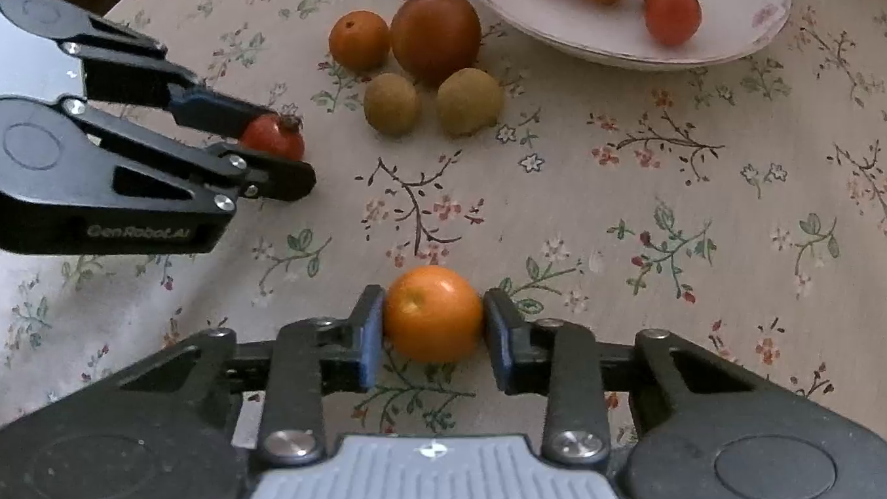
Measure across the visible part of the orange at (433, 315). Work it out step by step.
Physical span ≈ 2.8 cm
Edges: (433, 266), (433, 362)
Span in pixels = 362 - 266 = 96 px
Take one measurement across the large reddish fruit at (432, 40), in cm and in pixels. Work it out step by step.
Physical span ≈ 4.1 cm
Edges: (392, 43), (481, 37)
Span in pixels = sqrt((481 - 392)^2 + (43 - 37)^2) = 89 px
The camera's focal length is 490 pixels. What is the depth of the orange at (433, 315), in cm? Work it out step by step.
Depth = focal length * physical span / span in pixels = 490 * 2.8 / 96 = 14.3 cm
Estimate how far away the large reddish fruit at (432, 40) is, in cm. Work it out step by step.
Depth = focal length * physical span / span in pixels = 490 * 4.1 / 89 = 22.6 cm
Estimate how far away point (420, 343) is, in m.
0.13
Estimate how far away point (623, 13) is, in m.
0.23
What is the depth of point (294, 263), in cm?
19.6
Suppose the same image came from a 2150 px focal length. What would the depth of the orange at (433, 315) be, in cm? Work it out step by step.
Depth = focal length * physical span / span in pixels = 2150 * 2.8 / 96 = 62.7 cm
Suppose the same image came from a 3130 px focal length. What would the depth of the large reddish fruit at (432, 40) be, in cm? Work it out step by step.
Depth = focal length * physical span / span in pixels = 3130 * 4.1 / 89 = 144.2 cm
